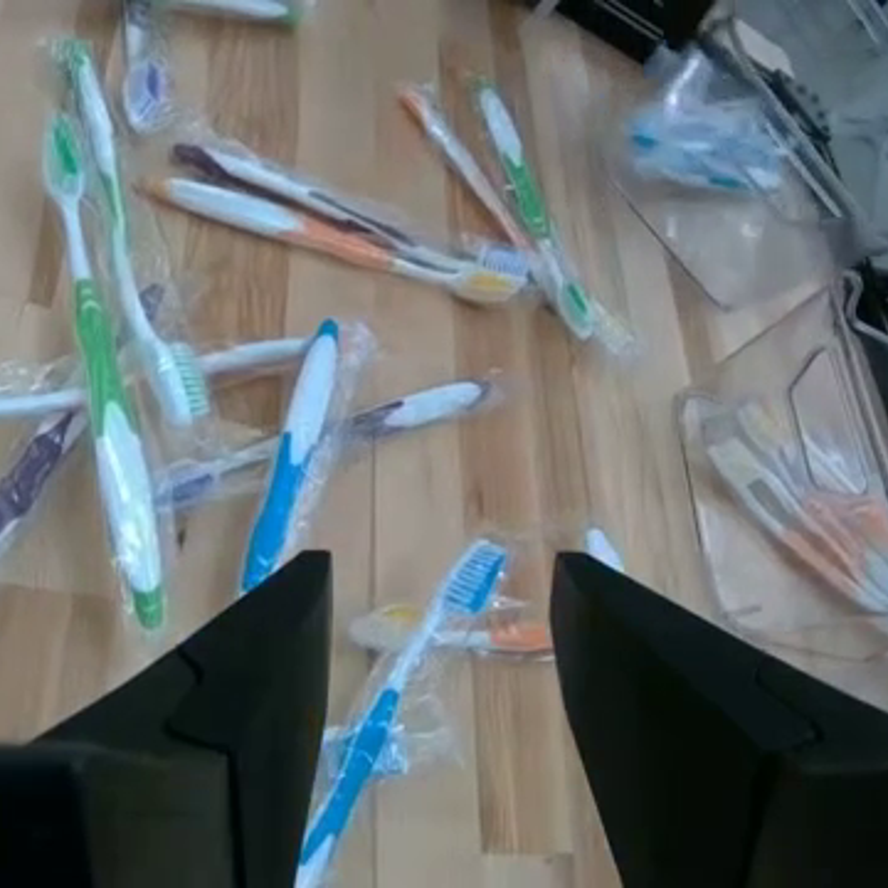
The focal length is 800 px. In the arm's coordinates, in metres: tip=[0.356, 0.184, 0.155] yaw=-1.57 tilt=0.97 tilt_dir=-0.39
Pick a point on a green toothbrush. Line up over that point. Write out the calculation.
Green toothbrush: at (117, 445)
Where the gripper would land: (128, 749)
Offset right in the picture ≈ -0.023 m
Offset up in the picture ≈ 0.084 m
Picture right, in the arm's axes = (cos(yaw), sin(yaw)) = (cos(-1.57), sin(-1.57)) = (0.001, -1.000)
Picture up, in the arm's axes = (-sin(yaw), cos(yaw)) = (1.000, 0.001)
Move = offset right × picture right + offset up × picture up = -0.023 × (0.001, -1.000) + 0.084 × (1.000, 0.001) = (0.084, 0.023) m
New position = tip + move = (0.356, 0.184) + (0.084, 0.023) = (0.440, 0.207) m
Distance to move = √(0.084² + 0.023²) = 0.087 m
Lined up already (within 0.02 m)? 0.087 ≥ 0.02, so no
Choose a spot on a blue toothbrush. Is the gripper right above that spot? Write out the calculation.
Blue toothbrush: at (469, 588)
Where the gripper would land: (128, 749)
Offset right in the picture ≈ 0.107 m
Offset up in the picture ≈ 0.059 m
Picture right, in the arm's axes = (cos(yaw), sin(yaw)) = (cos(-1.57), sin(-1.57)) = (0.001, -1.000)
Picture up, in the arm's axes = (-sin(yaw), cos(yaw)) = (1.000, 0.001)
Move = offset right × picture right + offset up × picture up = 0.107 × (0.001, -1.000) + 0.059 × (1.000, 0.001) = (0.059, -0.107) m
New position = tip + move = (0.356, 0.184) + (0.059, -0.107) = (0.415, 0.077) m
Distance to move = √(0.059² + (-0.107)²) = 0.122 m
Lined up (within 0.02 m)? 0.122 ≥ 0.02, so no
